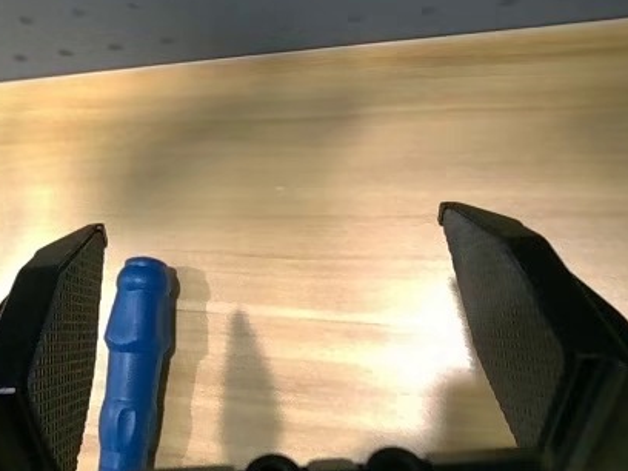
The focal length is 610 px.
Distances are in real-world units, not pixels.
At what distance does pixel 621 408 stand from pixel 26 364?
8.1 cm

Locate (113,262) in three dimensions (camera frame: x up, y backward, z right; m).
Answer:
(-0.011, -0.231, -0.079)

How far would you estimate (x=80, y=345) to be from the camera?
10.5 cm

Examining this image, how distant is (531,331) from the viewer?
0.098 m

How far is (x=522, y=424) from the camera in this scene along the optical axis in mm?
103

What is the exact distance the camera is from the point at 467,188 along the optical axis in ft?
0.666

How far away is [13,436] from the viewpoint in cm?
8.2

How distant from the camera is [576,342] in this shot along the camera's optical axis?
0.291 ft

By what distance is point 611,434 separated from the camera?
0.291ft

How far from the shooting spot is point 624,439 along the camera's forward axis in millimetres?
86

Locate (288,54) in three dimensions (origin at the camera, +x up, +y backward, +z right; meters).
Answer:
(0.072, -0.239, -0.010)

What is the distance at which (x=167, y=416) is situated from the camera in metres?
0.207

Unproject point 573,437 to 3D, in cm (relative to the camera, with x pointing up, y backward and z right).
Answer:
(-2.9, -9.4, 3.7)
